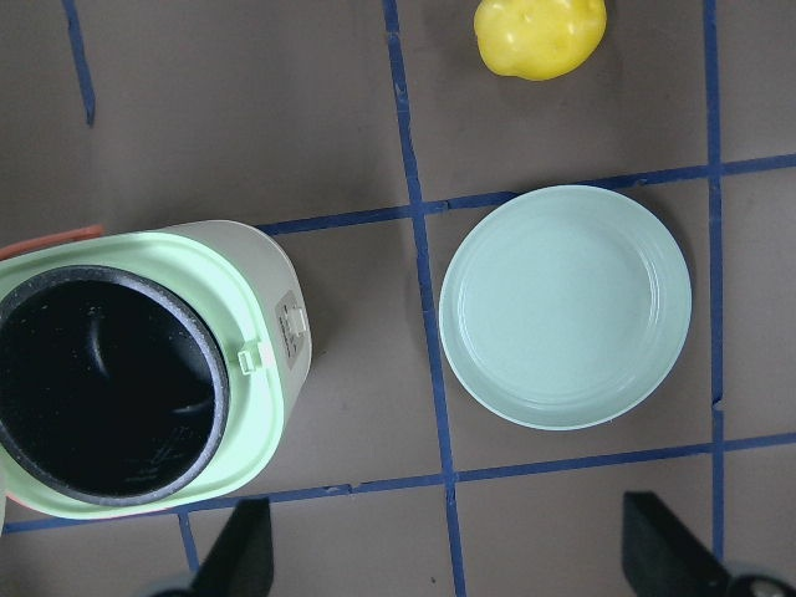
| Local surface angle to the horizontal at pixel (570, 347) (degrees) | 1 |
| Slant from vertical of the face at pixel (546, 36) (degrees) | 79 |
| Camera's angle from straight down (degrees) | 13 |
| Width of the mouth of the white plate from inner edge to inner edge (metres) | 0.19 |
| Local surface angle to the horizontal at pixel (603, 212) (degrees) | 19 |
